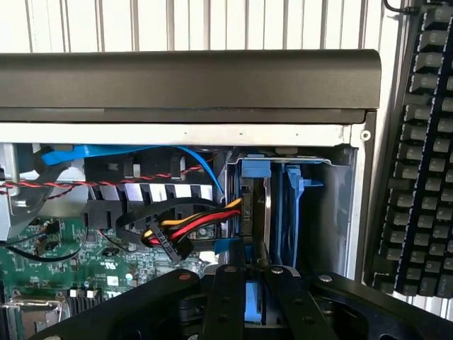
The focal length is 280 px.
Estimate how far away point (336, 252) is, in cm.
17.6
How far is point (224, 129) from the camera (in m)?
0.141
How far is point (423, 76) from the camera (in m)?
0.256
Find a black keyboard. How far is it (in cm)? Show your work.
Position in the image: (409, 256)
Opposite edges: (408, 43), (408, 295)
Apparent size = 295 - 43 = 252 px
Real size ≈ 26.0 cm
Distance from the camera = focal length * real size / apparent size = 280 * 26.0 / 252 = 28.9 cm
